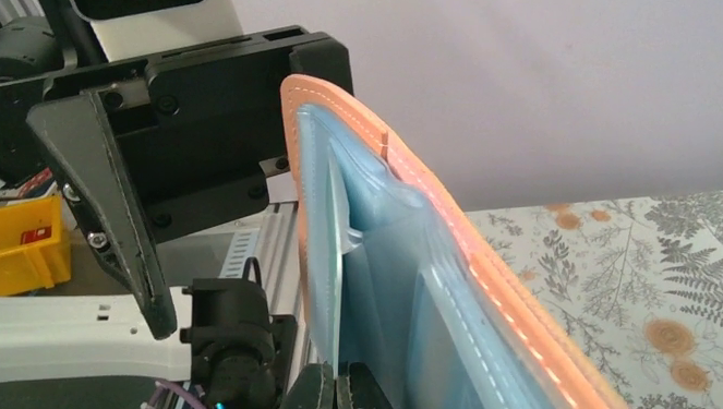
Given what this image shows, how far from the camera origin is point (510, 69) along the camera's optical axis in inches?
21.52

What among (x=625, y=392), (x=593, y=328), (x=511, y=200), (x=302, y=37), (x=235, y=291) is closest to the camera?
(x=302, y=37)

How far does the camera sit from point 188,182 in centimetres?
18.1

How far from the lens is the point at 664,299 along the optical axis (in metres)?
0.49

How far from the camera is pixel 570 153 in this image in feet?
2.01

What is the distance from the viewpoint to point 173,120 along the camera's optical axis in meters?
0.16

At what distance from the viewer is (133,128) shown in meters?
0.16

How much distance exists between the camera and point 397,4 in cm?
50.9

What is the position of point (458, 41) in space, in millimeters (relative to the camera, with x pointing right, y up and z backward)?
(106, 179, -530)

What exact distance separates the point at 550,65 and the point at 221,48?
1.536 ft

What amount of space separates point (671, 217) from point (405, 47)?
372mm

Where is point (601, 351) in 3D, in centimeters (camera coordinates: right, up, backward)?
(22.9, -14.1, -45.5)

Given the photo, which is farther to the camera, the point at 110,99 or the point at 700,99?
the point at 700,99

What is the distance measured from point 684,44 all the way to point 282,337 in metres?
0.53

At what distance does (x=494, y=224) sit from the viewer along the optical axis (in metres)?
0.61

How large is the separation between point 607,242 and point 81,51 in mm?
554

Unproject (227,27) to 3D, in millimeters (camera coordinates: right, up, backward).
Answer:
(-51, 67, -176)

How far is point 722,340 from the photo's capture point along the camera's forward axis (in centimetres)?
44.7

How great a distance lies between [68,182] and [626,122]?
61.3 cm

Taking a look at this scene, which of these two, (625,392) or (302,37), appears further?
(625,392)

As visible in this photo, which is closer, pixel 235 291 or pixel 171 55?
pixel 171 55

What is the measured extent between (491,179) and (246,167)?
504mm

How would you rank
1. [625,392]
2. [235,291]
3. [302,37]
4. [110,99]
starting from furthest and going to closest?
[625,392] → [235,291] → [302,37] → [110,99]
